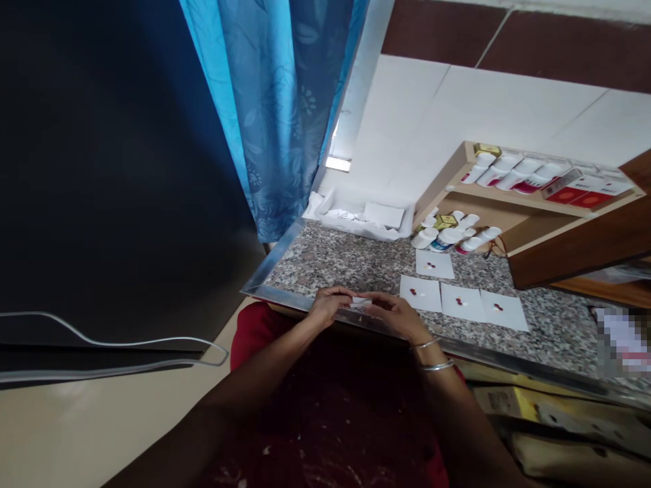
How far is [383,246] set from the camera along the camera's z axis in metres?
0.606

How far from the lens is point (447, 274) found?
56.1cm

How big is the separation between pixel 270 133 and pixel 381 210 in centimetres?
40.3

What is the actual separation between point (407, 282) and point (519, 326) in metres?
0.264

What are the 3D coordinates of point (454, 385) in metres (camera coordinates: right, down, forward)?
(0.189, 0.276, 0.321)

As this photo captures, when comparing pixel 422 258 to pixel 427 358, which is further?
pixel 422 258

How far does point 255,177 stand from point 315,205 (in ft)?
0.631

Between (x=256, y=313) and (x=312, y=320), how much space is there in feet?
1.037

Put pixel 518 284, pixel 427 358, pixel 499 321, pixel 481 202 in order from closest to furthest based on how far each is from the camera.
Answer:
pixel 427 358, pixel 499 321, pixel 518 284, pixel 481 202

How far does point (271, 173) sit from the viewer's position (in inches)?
22.47

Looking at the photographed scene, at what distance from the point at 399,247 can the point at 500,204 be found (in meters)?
0.323

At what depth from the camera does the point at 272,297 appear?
1.560ft

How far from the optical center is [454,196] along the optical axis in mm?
608

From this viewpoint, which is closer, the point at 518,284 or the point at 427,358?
the point at 427,358

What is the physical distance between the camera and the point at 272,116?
0.452 meters

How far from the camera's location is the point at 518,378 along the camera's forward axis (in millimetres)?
659

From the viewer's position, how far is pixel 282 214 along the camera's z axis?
2.542 feet

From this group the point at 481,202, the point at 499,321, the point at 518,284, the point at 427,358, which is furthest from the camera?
the point at 481,202

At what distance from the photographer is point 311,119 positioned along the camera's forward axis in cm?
41.0

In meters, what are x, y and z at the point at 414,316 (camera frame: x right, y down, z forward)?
(0.153, 0.166, 0.374)

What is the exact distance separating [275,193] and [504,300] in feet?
2.339

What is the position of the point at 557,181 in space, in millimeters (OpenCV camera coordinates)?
(465, -168, 432)

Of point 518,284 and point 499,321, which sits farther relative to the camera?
point 518,284
